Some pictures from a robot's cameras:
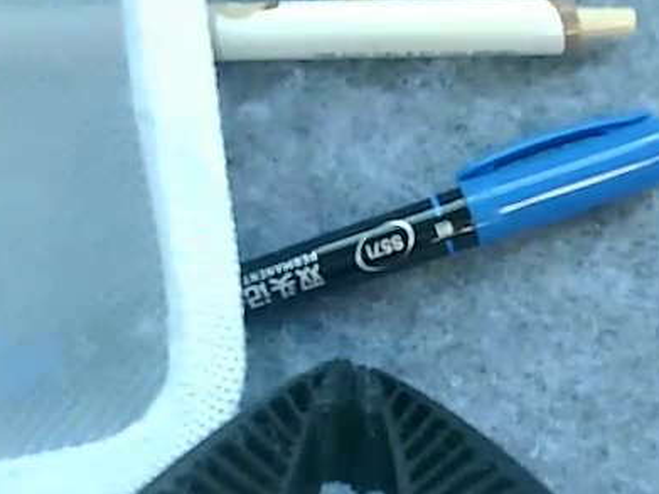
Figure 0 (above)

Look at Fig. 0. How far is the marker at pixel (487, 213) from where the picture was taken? approximately 13.1 centimeters
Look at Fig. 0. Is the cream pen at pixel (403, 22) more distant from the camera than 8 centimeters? yes
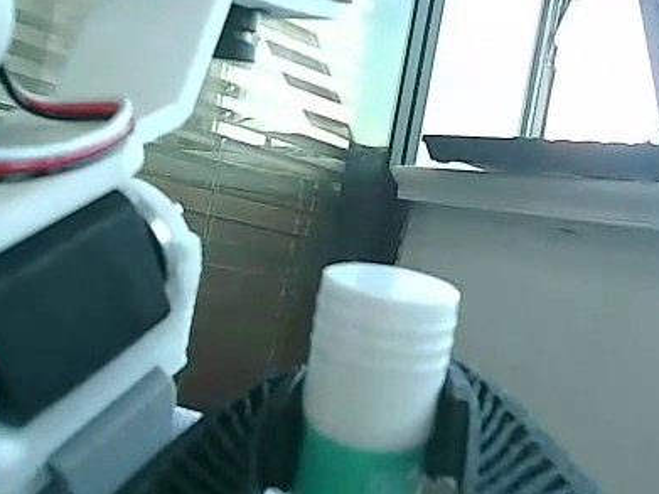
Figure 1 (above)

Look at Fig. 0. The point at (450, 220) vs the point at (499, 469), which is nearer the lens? the point at (499, 469)
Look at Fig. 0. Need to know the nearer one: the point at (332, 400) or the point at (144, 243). the point at (332, 400)
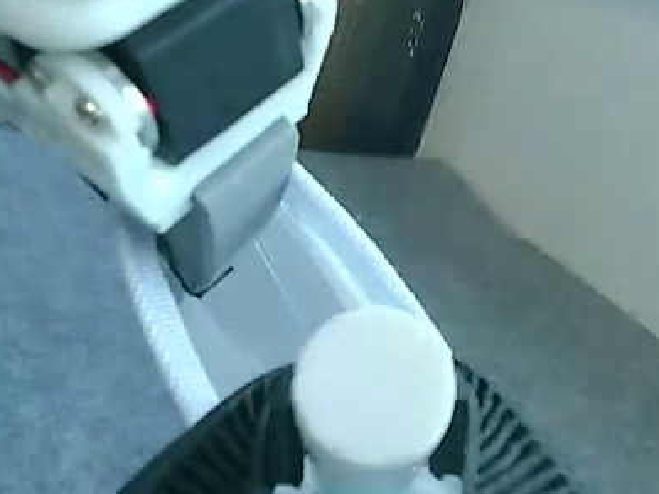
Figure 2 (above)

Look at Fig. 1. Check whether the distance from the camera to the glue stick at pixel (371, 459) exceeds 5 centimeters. yes
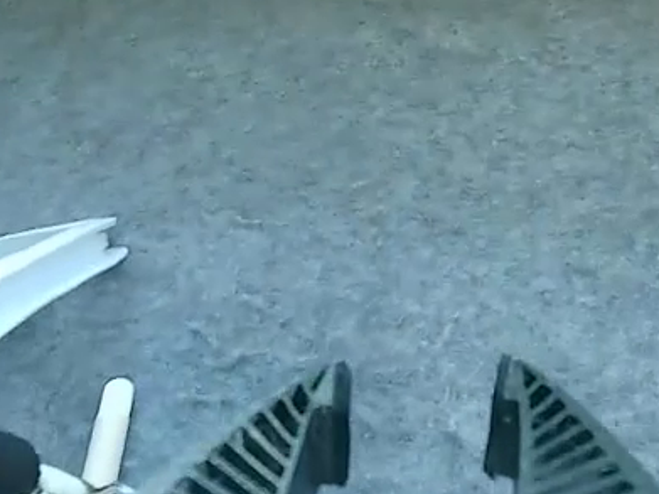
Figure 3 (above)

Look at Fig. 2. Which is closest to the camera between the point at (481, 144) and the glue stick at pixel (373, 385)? the glue stick at pixel (373, 385)
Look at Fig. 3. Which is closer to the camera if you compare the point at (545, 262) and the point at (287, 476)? the point at (287, 476)
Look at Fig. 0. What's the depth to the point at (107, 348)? approximately 13.8 centimeters
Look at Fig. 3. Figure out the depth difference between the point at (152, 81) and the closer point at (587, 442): approximately 31.0 centimeters
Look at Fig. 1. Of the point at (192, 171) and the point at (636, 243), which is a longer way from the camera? the point at (192, 171)
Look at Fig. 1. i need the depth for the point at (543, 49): approximately 84.3 centimeters
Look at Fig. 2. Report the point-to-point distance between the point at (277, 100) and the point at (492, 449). approximately 7.7 centimeters
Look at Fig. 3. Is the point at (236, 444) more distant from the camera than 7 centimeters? yes
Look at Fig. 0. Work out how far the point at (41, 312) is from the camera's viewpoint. approximately 14.1 centimeters
